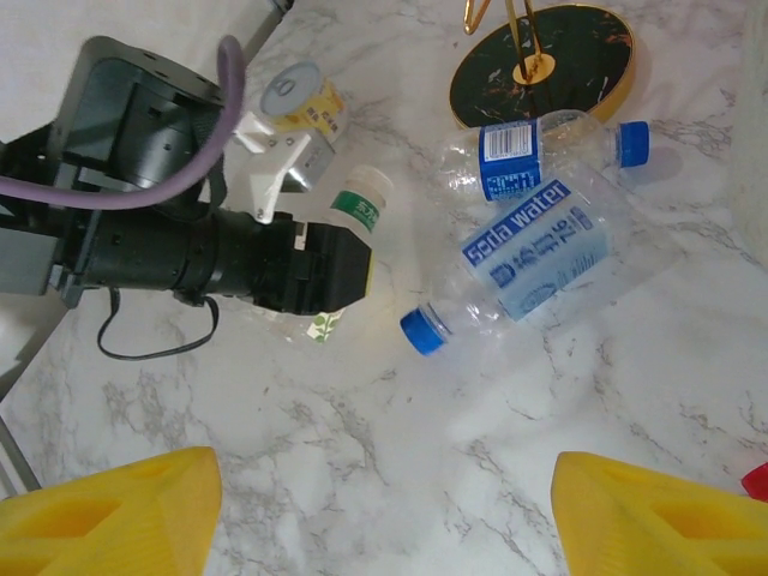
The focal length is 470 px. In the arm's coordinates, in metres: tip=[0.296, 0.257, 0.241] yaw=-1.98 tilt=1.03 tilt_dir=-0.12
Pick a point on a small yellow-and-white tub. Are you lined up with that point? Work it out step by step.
Small yellow-and-white tub: at (301, 96)
Going straight down, the gripper lands at: (554, 539)
Offset right in the image ≈ -0.166 m
Offset up in the image ≈ 0.390 m
Image right, in the arm's axes = (cos(yaw), sin(yaw)) = (cos(-1.98), sin(-1.98)) = (-0.398, -0.917)
Image up, in the arm's axes = (-sin(yaw), cos(yaw)) = (0.917, -0.398)
Move = offset right × image right + offset up × image up = -0.166 × (-0.398, -0.917) + 0.390 × (0.917, -0.398) = (0.424, -0.003) m
New position = tip + move = (0.296, 0.257) + (0.424, -0.003) = (0.720, 0.254) m
Length of the move = √(0.424² + (-0.003)²) = 0.424 m
Lined up (within 0.02 m)? 0.424 ≥ 0.02, so no
